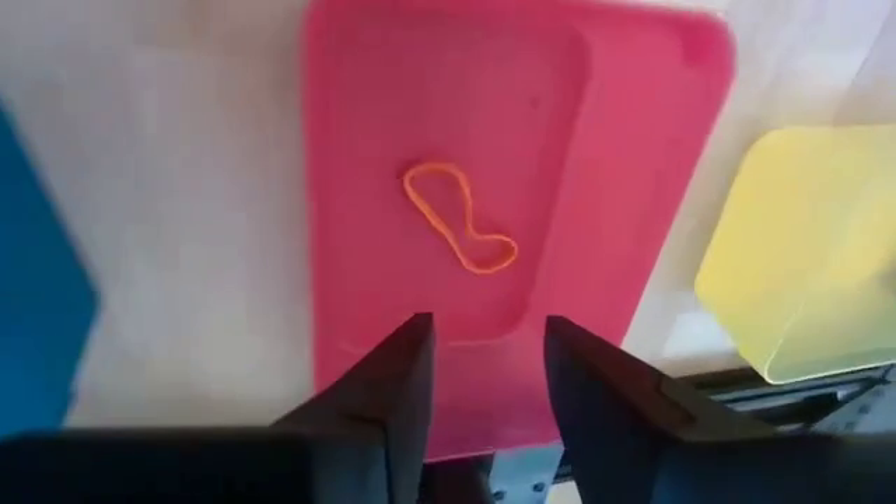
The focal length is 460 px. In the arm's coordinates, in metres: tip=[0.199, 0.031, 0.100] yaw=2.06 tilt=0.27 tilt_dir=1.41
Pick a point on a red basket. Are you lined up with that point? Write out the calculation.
Red basket: pixel (420, 126)
Where the gripper would land: (420, 177)
Gap right in the image ≈ 0.001 m
Gap up in the image ≈ 0.022 m
Image right, in the arm's axes = (cos(yaw), sin(yaw)) = (cos(2.06), sin(2.06)) = (-0.470, 0.883)
Image up, in the arm's axes = (-sin(yaw), cos(yaw)) = (-0.883, -0.470)
Move = gap right * image right + gap up * image up = 0.001 * (-0.470, 0.883) + 0.022 * (-0.883, -0.470) = (-0.020, -0.009) m
Goal = tip + move = (0.199, 0.031) + (-0.020, -0.009) = (0.179, 0.022) m
Distance to move = sqrt((-0.020)^2 + (-0.009)^2) = 0.022 m
Lined up (within 0.02 m)? 0.022 >= 0.02, so no
